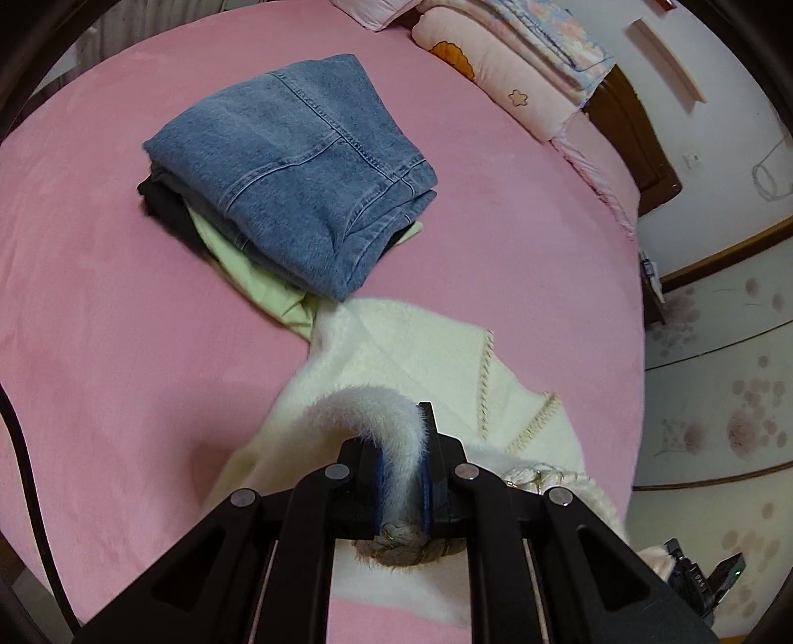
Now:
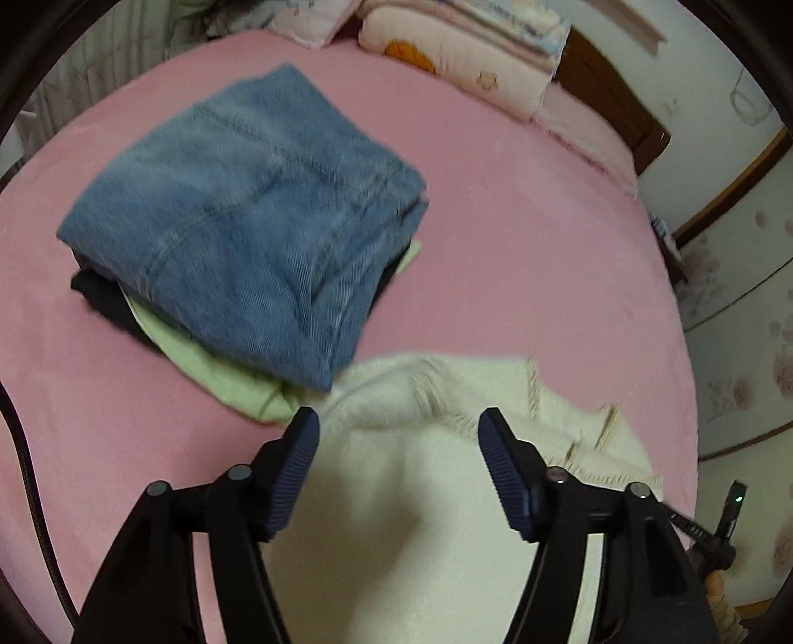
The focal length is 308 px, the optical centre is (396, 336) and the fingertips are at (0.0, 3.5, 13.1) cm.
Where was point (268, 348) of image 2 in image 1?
[311, 263]
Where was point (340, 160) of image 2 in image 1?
[377, 148]
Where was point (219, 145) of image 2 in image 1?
[289, 113]
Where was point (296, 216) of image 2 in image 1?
[339, 182]
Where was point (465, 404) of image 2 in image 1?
[428, 347]
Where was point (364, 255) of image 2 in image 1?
[382, 221]
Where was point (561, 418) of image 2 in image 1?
[506, 385]
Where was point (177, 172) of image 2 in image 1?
[255, 125]
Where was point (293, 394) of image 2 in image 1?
[309, 305]
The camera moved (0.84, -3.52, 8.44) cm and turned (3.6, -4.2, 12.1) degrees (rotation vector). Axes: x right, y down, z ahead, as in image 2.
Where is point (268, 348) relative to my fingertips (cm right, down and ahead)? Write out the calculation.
In image 1: (311, 263)
Lens distortion: small
With the camera's turn undone = (311, 263) rotated by (-3.6, 4.2, -12.1) degrees = (325, 301)
Parallax in x = 325 - 268 = 57 px
Pixels from centre = 325 - 396 = -71 px
Depth = (focal length * move right - pixels from centre * move ahead) / parallax = (308 * 0.84 - (-71) * 8.44) / 57 = (258.72 - (-599.24)) / 57 = 857.96 / 57 = 15.1 cm
Right of the camera: about -6.7 cm
Down from the camera: about 0.6 cm
Offset = (right, down, depth) - fingertips = (-6.7, 0.6, 15.1) - (0.0, 3.5, 13.1) = (-6.7, -2.9, 2.0) cm
Would closing now pinch that exact spot? no
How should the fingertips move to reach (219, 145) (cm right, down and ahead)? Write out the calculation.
In image 1: (289, 113)
Lens distortion: too large to triangulate
Depth by eye: about 19.0 cm
Right of the camera: about -15.0 cm
Down from the camera: about -16.1 cm
Offset = (right, down, depth) - fingertips = (-15.0, -16.1, 19.0) - (0.0, 3.5, 13.1) = (-15.0, -19.6, 5.9) cm
Would closing now pinch that exact spot? no
